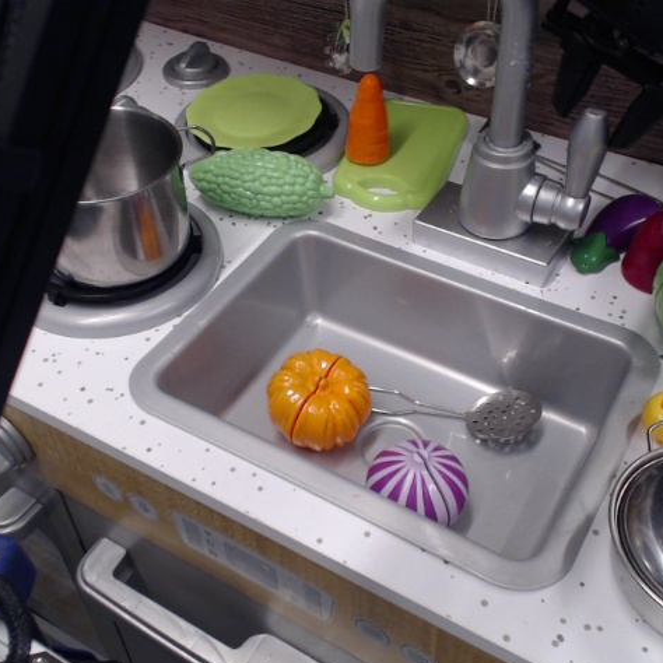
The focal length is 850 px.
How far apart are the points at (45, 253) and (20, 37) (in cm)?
4.2
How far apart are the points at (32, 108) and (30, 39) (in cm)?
1.2
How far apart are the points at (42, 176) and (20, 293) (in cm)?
2.5
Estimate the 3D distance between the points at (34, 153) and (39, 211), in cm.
1.2
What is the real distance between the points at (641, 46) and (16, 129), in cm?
35.1
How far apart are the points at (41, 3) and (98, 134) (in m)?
0.027
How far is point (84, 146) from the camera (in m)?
0.164
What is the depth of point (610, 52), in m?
0.441
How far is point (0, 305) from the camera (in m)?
0.168
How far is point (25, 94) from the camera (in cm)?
14.9
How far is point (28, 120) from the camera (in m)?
0.152
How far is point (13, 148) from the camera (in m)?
0.153
